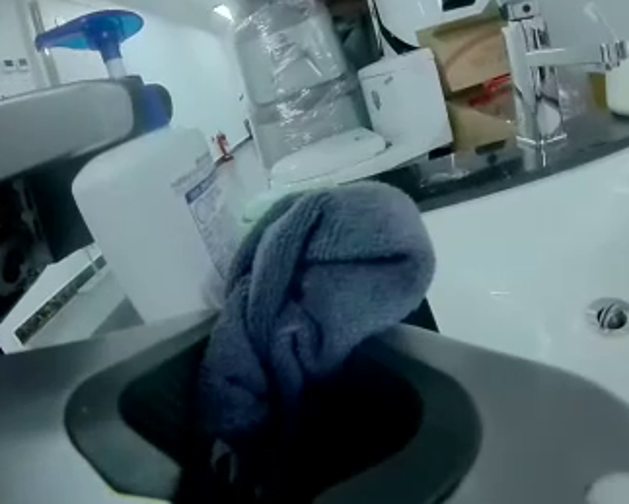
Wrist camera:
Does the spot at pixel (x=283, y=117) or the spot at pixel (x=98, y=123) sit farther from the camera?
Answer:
spot at pixel (x=283, y=117)
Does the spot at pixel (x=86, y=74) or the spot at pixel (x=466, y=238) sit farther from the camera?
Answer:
spot at pixel (x=86, y=74)
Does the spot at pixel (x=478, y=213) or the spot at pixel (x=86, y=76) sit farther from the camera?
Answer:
spot at pixel (x=86, y=76)
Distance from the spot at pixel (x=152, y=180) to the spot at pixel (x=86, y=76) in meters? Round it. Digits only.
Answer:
2.52
